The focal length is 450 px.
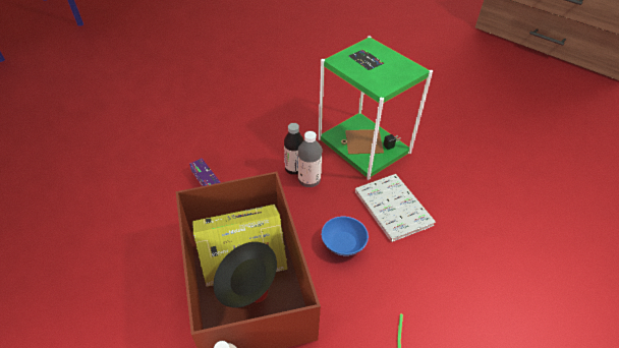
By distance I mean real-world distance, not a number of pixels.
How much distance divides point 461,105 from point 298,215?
711 millimetres

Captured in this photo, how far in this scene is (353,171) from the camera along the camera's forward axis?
1.370m

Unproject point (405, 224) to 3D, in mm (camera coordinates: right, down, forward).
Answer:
(251, 135, 1221)

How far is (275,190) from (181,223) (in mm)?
271

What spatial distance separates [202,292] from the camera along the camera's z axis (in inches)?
42.50

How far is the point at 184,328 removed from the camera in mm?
1018

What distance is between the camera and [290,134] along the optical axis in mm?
1262

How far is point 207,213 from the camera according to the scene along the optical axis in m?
1.166

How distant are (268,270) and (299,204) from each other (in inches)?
13.21

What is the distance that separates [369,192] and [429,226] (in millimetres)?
182

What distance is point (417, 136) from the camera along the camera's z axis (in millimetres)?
1475

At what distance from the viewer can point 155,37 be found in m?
1.897

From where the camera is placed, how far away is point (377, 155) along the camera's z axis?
1392mm

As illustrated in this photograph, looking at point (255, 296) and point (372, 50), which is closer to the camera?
point (255, 296)

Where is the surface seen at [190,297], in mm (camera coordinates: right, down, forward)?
(-247, 260, 905)

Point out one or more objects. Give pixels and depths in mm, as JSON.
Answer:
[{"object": "bottle", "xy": [310, 161], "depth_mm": 1244}, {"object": "bowl", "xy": [344, 235], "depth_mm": 1206}, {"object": "card", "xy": [366, 59], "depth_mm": 1249}, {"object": "box", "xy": [236, 234], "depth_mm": 1034}]

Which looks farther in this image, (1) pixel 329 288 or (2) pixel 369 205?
(2) pixel 369 205
